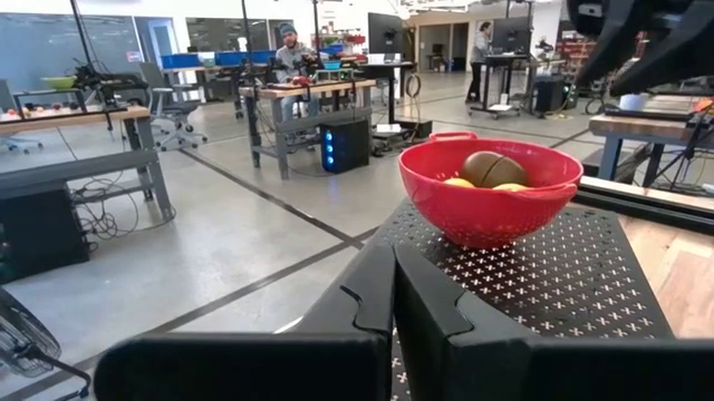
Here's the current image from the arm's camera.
deeper of the surface at [137, 237] and the surface at [29, 243]: The surface at [137, 237]
distance camera to the surface at [515, 265]: 0.3 m
line length the surface at [515, 265] to the surface at [29, 243]: 2.7 m
the surface at [501, 109] distance from viewpoint: 5.4 m
depth to the surface at [549, 127]: 4.8 m
the surface at [165, 89]–the surface at [549, 127] distance: 5.0 m
